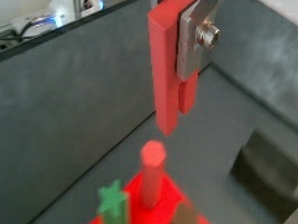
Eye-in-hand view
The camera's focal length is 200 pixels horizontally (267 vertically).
Does the pink peg near <154, 175> measure wider than 5 centimetres across?
nope
What's the physical length of the pink peg near <154, 175>? Round it.
Around 9 centimetres, longest side.
